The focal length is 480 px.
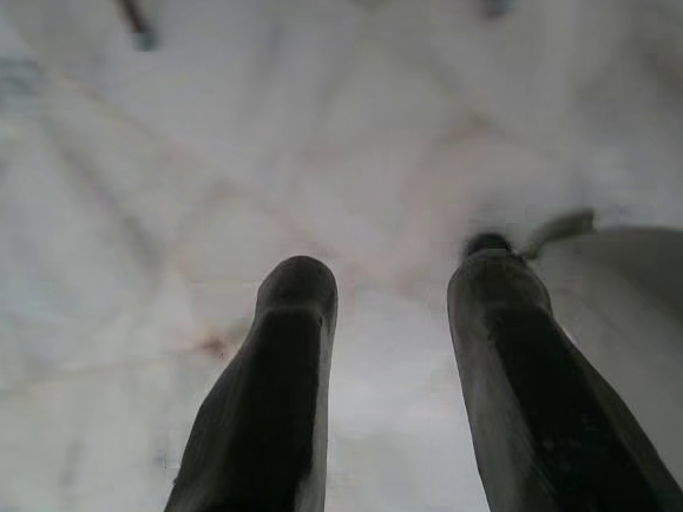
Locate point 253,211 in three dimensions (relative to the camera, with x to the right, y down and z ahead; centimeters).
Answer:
(-11.4, -5.7, 63.0)

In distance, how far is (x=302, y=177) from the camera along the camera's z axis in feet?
1.996

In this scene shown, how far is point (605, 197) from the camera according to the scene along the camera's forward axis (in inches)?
21.10

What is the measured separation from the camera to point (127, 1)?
0.637 m

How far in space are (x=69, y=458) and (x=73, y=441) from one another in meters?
0.032

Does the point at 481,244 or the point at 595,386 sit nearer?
the point at 595,386

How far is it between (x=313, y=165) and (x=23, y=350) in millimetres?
617

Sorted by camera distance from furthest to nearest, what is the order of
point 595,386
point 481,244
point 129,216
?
point 129,216 > point 481,244 > point 595,386

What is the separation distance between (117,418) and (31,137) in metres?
0.477

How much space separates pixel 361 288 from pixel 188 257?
0.817 ft

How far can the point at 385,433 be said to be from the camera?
0.632 m

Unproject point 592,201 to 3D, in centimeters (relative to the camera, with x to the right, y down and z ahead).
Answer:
(28.6, -6.2, 53.9)

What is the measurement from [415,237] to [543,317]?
0.518 meters

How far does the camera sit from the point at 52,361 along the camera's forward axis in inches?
32.23

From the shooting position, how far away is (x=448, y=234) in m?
0.577

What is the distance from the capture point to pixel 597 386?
65 millimetres

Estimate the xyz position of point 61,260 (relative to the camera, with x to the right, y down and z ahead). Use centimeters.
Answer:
(-45.2, 0.7, 79.7)

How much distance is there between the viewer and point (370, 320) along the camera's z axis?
614mm

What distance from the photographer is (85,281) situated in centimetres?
78.1

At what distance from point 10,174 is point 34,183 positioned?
0.173 ft

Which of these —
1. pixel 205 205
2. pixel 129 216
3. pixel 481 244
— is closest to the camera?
pixel 481 244

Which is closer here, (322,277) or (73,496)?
(322,277)

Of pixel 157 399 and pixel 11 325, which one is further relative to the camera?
pixel 11 325
